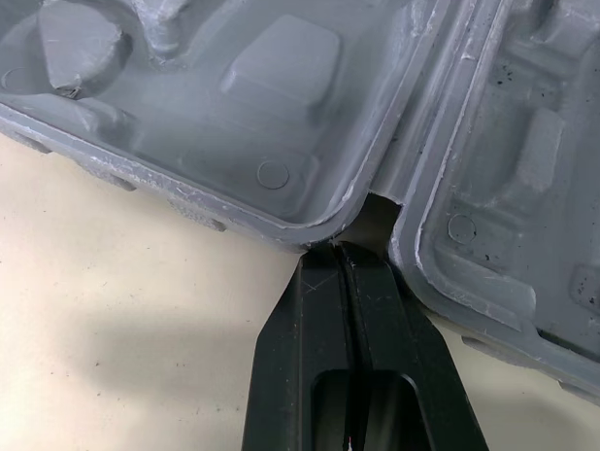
Please tell me the depth of the point at (135, 105) as seen from the camera.

About 10.2 centimeters

What is the distance between the camera and the point at (503, 227)?

About 9.8 centimeters

Tell me the distance between the point at (503, 227) and the point at (157, 314).

About 9.1 centimeters

How far away from the viewer does the point at (157, 314) sit?

About 9.4 centimeters

How far does the point at (574, 296) lie from the point of view of this shot?

About 9.4 centimeters

How far does the point at (285, 123) lie from the point of view of this shot?

About 10.2 centimeters

Can you tell how far the point at (341, 118) is from the camera?

About 10.3 centimeters

Distance from camera to the point at (8, 381): does it exceed 4.2 centimeters?

Yep

